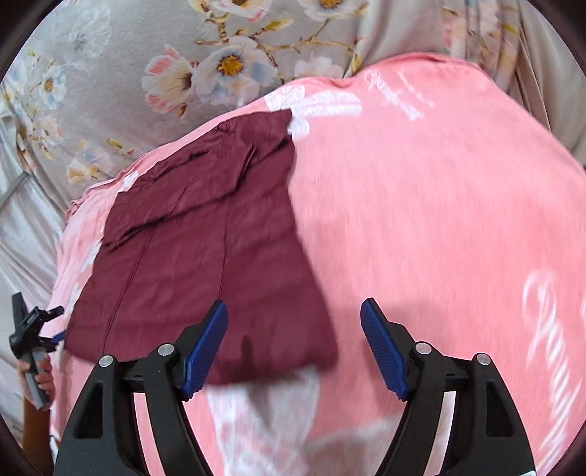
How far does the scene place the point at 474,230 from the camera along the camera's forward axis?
16.6 cm

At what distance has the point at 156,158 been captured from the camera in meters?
0.582

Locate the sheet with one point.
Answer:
(121, 48)

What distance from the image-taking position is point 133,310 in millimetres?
222

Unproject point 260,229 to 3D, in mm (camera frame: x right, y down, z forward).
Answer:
(-36, -16, 236)

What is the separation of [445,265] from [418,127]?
0.794 feet

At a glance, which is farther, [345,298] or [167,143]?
[167,143]

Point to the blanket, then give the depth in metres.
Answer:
(421, 219), 0.196 metres

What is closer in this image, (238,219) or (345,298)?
(345,298)

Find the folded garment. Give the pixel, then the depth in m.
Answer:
[205, 256], 0.241 m

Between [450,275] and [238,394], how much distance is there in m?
0.203

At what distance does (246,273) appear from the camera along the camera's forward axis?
208mm

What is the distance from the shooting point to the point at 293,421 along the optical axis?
0.132 metres

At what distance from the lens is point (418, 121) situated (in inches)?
11.47

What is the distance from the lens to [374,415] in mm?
118

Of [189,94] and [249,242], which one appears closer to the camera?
[249,242]

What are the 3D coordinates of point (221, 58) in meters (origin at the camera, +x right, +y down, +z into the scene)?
(-0.177, -0.457, 0.392)

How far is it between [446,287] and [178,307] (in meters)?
0.249

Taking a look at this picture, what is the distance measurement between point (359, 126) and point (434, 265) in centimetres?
26.8

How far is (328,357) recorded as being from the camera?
5.52 inches
